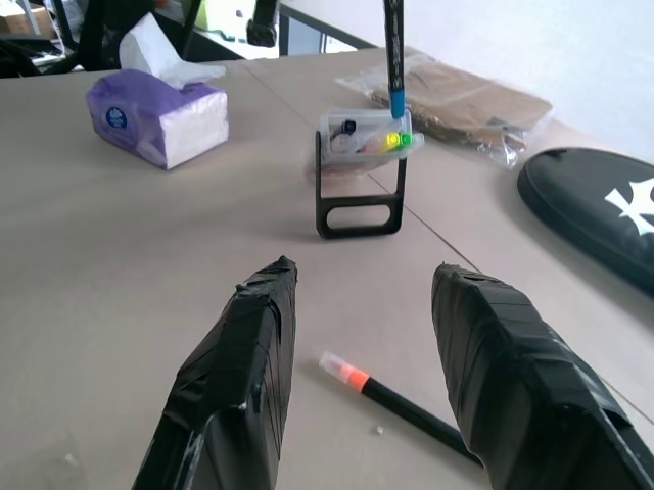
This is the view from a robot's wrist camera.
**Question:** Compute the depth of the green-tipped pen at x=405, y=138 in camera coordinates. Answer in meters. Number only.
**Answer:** 0.281

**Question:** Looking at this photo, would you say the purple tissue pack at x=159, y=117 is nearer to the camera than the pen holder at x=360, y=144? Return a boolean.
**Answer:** False

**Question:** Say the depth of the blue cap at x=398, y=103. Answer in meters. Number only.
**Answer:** 0.268

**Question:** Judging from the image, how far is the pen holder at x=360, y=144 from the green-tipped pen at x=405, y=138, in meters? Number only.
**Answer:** 0.031

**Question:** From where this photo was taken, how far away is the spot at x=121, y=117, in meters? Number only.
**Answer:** 0.374

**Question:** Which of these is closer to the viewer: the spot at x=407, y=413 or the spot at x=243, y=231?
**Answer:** spot at x=407, y=413

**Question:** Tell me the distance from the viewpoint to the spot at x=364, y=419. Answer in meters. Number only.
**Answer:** 0.219

